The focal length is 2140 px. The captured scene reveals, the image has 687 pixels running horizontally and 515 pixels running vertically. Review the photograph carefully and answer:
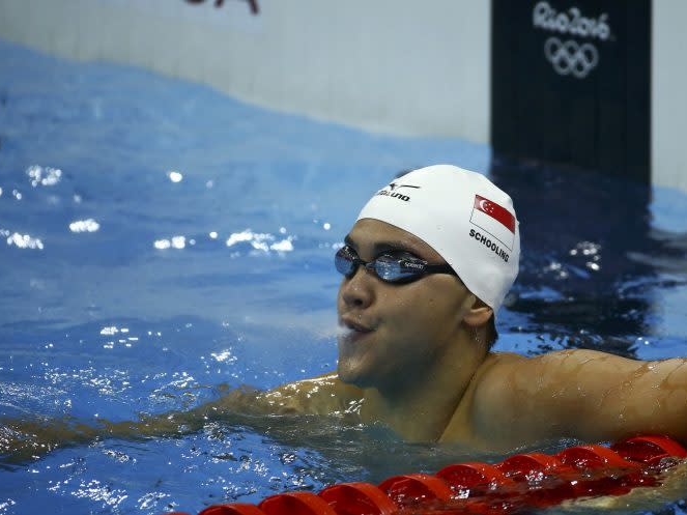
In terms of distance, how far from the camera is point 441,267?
589 cm

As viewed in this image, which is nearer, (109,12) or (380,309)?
(380,309)

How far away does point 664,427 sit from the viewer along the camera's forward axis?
526cm

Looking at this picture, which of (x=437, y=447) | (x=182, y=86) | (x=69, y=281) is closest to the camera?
(x=437, y=447)

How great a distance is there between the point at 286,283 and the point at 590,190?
3.99 metres

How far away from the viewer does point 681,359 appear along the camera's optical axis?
210 inches

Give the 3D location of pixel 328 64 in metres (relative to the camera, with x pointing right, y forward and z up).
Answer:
(-0.11, 16.67, 1.50)

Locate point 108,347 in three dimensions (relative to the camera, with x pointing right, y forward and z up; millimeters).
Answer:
(-972, 8839, -372)

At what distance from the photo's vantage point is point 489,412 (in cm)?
580

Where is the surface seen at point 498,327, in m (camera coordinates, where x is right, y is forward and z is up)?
(0.68, 9.35, -0.31)

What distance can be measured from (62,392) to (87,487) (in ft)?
6.10

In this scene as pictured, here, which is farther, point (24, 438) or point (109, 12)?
point (109, 12)

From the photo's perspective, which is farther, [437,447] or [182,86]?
[182,86]

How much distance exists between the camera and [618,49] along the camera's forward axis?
14.7m

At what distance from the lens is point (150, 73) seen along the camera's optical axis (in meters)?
17.3

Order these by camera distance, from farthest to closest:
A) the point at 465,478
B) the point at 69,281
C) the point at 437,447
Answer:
the point at 69,281 > the point at 437,447 > the point at 465,478

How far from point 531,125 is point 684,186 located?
4.38ft

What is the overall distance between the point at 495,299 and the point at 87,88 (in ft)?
34.3

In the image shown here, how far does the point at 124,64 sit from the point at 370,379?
11.9 meters

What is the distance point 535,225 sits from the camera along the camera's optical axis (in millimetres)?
12895

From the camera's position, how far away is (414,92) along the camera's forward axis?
53.5 ft

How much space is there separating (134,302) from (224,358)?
1.34 metres

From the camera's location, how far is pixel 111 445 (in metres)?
6.25
